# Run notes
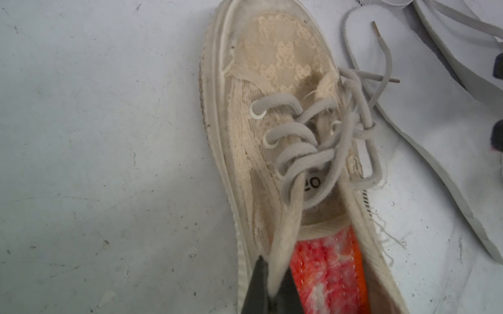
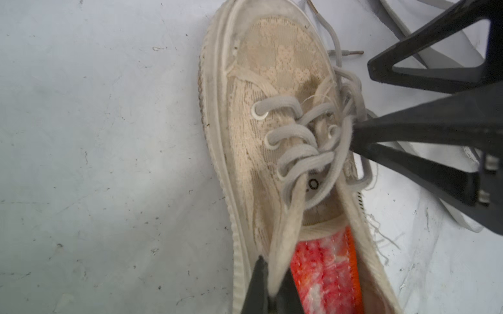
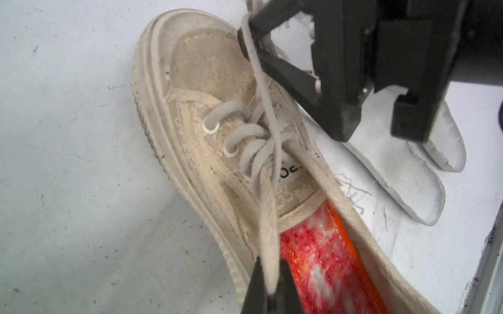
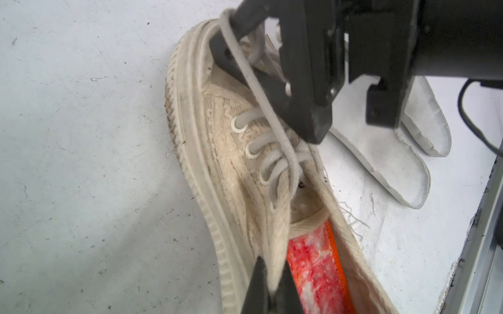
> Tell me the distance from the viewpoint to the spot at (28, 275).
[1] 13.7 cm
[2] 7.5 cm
1
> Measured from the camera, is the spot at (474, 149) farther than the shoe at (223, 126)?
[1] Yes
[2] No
1
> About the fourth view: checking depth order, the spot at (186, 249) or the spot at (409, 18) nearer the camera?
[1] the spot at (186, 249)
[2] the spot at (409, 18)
2
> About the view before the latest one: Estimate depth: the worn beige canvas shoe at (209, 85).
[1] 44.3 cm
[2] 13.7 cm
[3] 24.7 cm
2
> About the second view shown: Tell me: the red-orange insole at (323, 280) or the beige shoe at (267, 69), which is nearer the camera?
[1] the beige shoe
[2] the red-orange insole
2
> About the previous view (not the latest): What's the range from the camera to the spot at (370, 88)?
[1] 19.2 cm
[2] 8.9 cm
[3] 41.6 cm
2
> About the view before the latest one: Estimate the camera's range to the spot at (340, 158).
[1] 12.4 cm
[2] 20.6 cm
2
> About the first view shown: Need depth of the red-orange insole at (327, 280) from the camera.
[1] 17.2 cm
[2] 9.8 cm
2
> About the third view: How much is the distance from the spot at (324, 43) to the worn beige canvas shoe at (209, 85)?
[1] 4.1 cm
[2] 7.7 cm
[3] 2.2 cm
2
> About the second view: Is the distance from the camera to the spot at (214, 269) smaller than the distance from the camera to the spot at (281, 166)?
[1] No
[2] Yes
1
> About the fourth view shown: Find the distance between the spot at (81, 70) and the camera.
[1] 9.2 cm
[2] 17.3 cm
2
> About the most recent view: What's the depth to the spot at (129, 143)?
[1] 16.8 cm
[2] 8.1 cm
1
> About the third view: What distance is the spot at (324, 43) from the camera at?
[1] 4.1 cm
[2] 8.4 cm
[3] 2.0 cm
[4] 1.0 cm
2
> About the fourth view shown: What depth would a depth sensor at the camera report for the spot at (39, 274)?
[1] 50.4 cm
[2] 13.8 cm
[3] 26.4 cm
2
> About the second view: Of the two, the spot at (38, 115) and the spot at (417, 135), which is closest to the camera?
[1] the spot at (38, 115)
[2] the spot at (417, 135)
2
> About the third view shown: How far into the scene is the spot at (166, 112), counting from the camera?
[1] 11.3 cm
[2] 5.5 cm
1
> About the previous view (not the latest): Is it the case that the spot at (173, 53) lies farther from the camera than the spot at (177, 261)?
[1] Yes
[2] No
2
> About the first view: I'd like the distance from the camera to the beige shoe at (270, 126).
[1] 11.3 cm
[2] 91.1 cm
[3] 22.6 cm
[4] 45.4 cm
1
